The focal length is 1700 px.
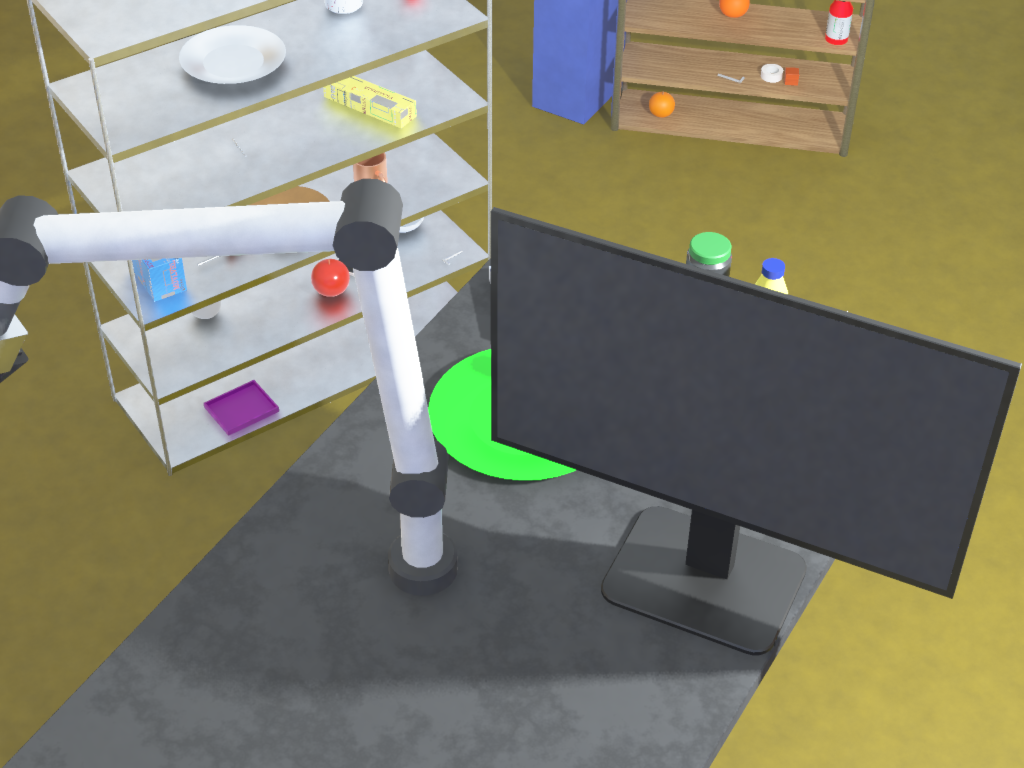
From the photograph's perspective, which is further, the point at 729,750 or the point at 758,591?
the point at 729,750

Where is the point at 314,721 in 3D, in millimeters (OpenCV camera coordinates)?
(-224, 383, 1931)

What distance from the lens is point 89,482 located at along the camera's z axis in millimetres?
3327

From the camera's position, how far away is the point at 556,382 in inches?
77.47

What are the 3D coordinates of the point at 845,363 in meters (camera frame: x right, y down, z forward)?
(0.345, -0.021, 1.759)

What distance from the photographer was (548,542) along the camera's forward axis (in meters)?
2.128

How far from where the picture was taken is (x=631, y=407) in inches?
76.37

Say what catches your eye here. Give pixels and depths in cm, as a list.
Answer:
- monitor (738, 426): 188.5 cm

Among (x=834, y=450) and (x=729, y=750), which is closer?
(x=834, y=450)

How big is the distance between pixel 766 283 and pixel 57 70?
2.653 metres

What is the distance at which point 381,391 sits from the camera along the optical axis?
1.862 metres

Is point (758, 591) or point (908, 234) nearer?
point (758, 591)

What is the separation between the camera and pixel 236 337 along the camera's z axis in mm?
3332

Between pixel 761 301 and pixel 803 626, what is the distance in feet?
4.773

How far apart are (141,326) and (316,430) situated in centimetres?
49.8

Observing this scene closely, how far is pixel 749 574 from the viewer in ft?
6.824

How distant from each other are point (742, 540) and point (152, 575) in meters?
1.420

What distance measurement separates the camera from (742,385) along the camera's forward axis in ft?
6.044
